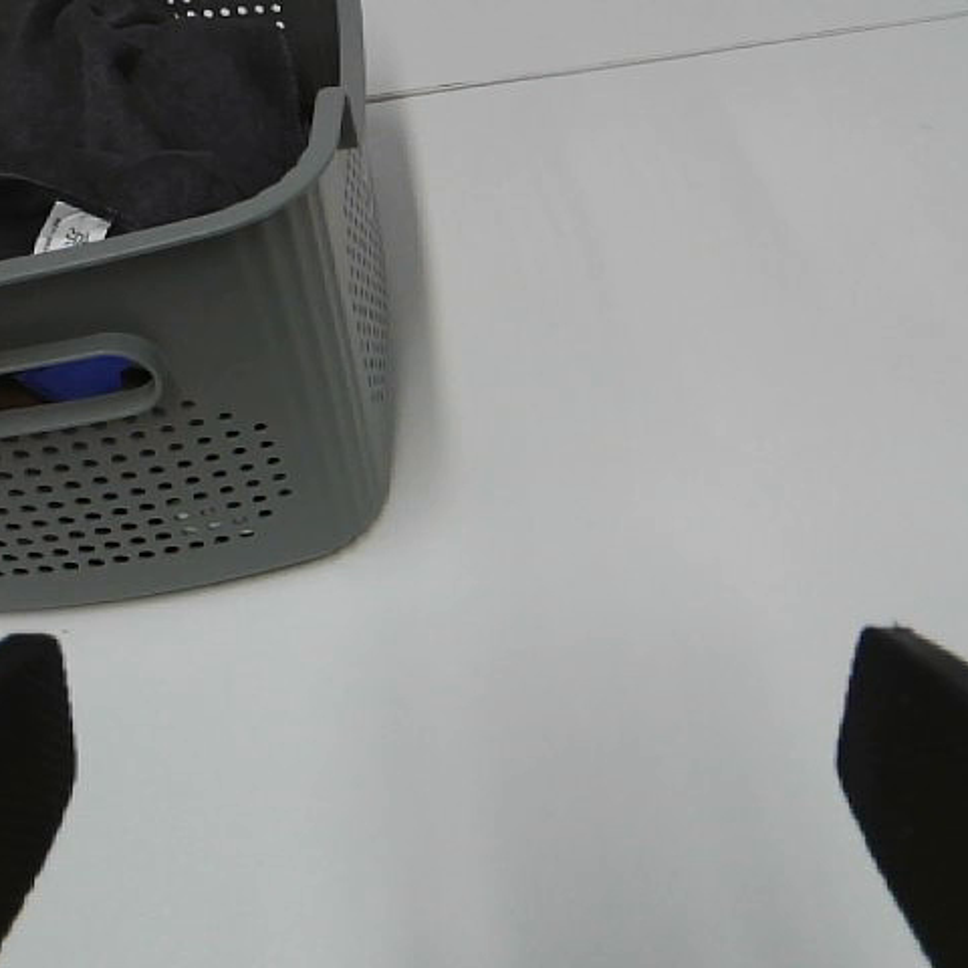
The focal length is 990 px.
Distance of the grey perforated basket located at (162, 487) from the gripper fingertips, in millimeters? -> 282 mm
